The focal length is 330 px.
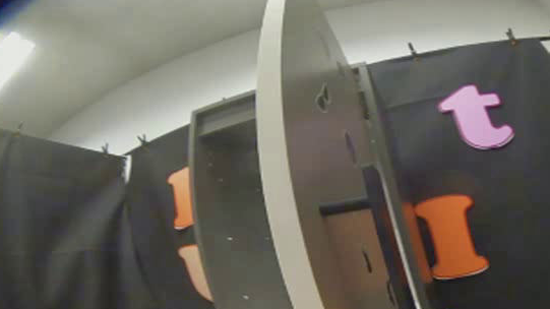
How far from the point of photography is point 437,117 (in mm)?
964

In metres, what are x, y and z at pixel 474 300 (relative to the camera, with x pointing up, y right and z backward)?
(-0.484, 0.546, -0.740)

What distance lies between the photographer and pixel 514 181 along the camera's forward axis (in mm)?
784

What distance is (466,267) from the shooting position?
771mm

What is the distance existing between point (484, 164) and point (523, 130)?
0.189 metres

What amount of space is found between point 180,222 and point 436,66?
1232 millimetres

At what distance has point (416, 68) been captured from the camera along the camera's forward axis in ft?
3.493

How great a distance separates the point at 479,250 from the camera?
77.5 centimetres

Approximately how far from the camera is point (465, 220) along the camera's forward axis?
2.671ft

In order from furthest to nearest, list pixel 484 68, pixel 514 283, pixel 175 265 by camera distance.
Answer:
pixel 175 265, pixel 484 68, pixel 514 283

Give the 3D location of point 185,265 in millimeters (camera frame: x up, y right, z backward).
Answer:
(-491, -410, -1306)

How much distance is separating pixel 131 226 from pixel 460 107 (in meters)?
1.521

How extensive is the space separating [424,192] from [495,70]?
566 millimetres

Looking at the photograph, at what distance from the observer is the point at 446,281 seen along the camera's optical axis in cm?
79.7

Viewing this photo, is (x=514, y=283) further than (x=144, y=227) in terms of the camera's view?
No

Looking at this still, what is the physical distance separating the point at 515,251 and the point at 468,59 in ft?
2.556

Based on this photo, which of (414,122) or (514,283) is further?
(414,122)

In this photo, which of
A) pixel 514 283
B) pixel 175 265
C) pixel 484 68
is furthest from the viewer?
pixel 175 265

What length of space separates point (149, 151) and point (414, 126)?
4.414 ft

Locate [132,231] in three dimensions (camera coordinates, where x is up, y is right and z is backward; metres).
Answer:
(-0.363, -0.728, -1.488)

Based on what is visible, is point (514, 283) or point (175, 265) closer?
point (514, 283)

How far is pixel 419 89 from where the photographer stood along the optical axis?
3.369 ft

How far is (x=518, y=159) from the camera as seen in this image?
2.622ft
